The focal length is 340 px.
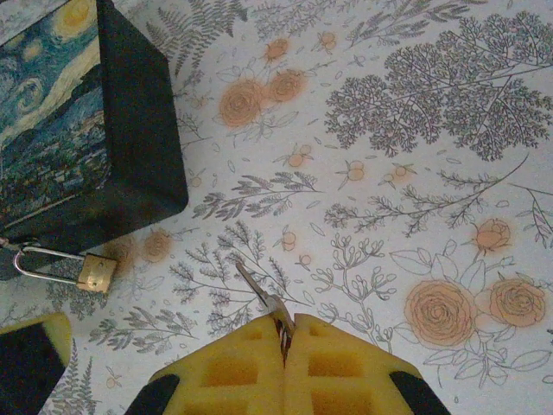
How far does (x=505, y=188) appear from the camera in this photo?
8.08 inches

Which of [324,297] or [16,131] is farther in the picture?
[16,131]

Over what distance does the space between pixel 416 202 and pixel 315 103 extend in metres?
0.110

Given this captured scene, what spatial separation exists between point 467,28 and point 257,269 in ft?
0.752

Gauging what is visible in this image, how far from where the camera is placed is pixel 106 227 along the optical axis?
0.273 meters

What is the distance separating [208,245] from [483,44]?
9.73 inches

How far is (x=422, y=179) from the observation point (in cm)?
22.4

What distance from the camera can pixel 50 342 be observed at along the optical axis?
0.211 m

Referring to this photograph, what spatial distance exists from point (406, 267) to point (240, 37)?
247mm

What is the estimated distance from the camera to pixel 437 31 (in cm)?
24.4

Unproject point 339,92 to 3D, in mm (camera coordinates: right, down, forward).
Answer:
(47, -89, 261)

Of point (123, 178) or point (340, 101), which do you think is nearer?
point (123, 178)

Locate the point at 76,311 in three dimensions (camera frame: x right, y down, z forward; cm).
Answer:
(-18.5, 9.5, 30.4)

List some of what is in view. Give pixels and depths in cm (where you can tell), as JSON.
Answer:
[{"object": "box", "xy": [86, 130], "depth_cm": 22.5}, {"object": "key", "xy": [259, 292]}, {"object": "padlock", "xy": [95, 272], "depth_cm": 27.9}]

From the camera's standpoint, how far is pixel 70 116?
0.235m

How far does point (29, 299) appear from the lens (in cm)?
32.9

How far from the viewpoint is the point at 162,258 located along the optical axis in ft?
0.932

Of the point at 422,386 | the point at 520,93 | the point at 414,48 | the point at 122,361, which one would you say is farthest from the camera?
the point at 122,361
